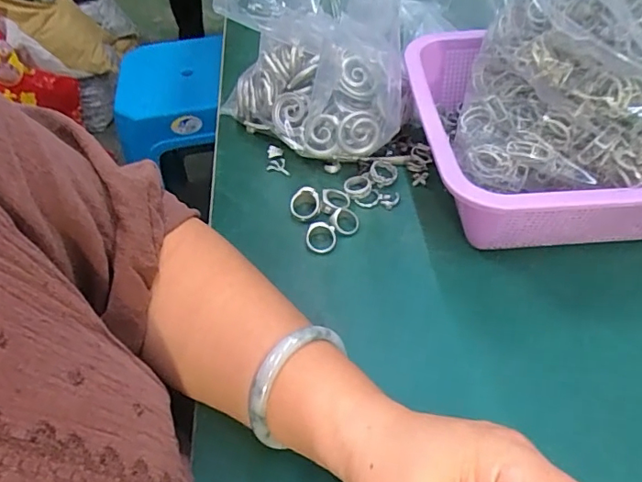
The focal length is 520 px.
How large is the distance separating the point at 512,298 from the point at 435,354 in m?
0.074

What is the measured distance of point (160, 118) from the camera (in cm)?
101.8

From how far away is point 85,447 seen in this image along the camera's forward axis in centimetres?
19.0

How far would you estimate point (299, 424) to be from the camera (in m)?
0.252

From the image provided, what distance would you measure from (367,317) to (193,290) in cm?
13.0

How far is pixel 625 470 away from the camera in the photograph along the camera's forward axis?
11.37 inches

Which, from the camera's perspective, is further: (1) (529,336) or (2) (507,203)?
(1) (529,336)

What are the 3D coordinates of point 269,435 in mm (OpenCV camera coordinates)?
(-27, 101, 267)

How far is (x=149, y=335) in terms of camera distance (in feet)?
0.962

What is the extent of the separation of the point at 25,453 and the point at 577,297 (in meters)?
0.343

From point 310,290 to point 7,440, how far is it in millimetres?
231

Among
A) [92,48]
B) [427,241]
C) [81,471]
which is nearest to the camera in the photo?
[81,471]

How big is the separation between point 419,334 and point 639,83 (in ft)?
0.670

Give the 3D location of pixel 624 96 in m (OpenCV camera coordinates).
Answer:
(0.182, -0.086, 0.308)

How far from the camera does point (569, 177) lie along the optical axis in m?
0.349

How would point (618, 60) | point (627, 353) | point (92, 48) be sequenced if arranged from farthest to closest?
1. point (92, 48)
2. point (627, 353)
3. point (618, 60)

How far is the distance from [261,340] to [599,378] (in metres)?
0.218

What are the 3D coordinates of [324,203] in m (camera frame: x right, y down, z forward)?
(0.003, -0.031, 0.422)

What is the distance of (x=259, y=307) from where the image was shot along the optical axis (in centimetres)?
29.1

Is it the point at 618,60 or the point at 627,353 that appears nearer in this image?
the point at 618,60

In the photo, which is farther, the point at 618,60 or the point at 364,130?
the point at 364,130

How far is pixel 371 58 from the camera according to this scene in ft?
1.377

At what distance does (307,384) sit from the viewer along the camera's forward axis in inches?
10.03
